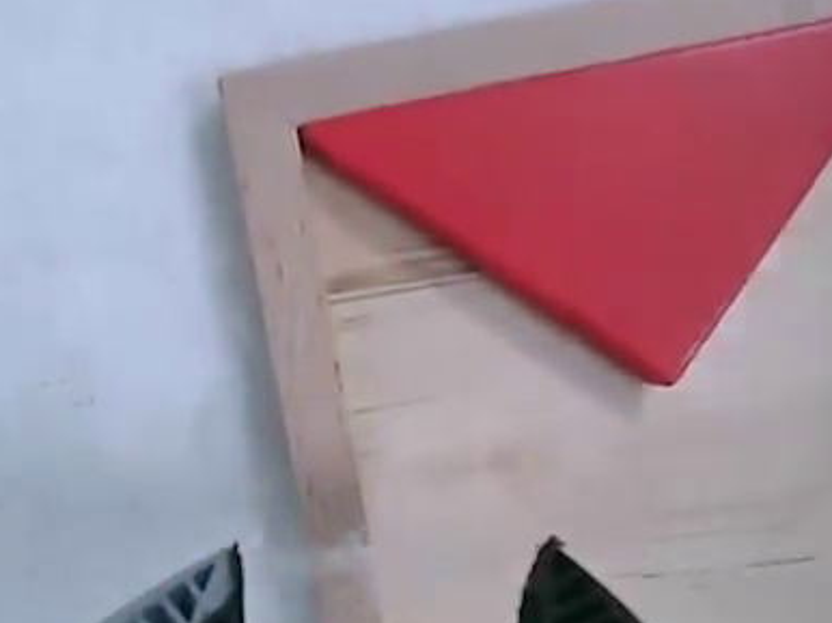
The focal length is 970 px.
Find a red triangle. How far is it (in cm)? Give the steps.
Location: (619, 184)
Endpoints: (613, 62), (674, 380)
Size in the image = sqrt((674 - 613)^2 + (380 - 62)^2) = 324 px
Actual size: about 4.8 cm
Distance from the camera = focal length * actual size / size in the image = 970 * 4.8 / 324 = 14.4 cm
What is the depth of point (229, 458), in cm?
15.5
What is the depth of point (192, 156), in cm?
15.2
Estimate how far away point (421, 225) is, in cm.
14.8
